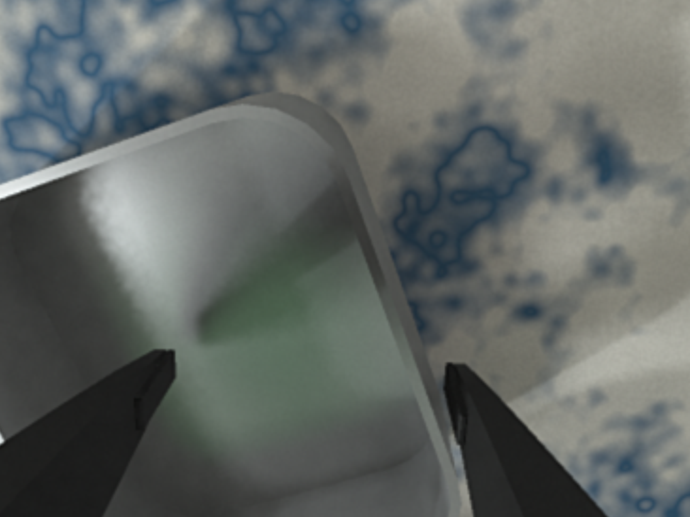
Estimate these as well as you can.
Please say distance from gripper finger tip until the tray at pixel (257, 336). 0.6 inches
Along the direction of approach, how far does the surface at (449, 270) lie ahead of the tips? 0.4 inches
pointing line of jaws within 1 inch of the surface at (449, 270)
Yes or no? no
